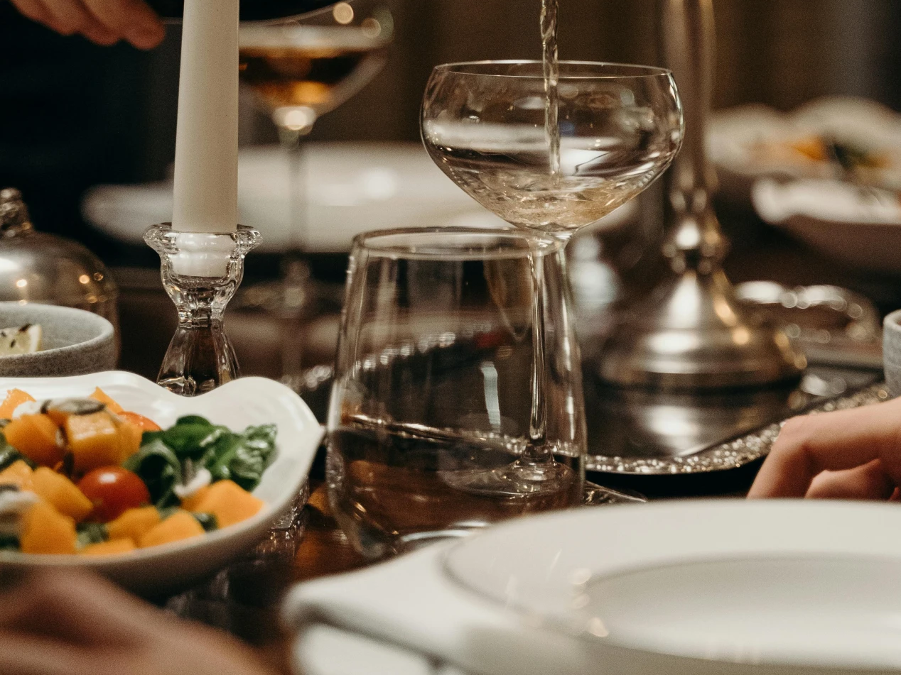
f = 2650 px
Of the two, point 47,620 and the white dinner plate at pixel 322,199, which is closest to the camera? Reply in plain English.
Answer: Point 47,620 is closest.
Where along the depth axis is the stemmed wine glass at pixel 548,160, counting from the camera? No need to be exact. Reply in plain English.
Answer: About 91 cm from the camera.
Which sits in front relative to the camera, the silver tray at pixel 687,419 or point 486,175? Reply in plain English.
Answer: Point 486,175 is the nearer one.
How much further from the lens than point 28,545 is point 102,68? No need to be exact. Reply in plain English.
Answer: I'd say 104 cm.
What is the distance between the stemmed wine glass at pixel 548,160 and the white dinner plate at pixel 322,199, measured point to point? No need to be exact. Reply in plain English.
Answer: They're about 65 cm apart.
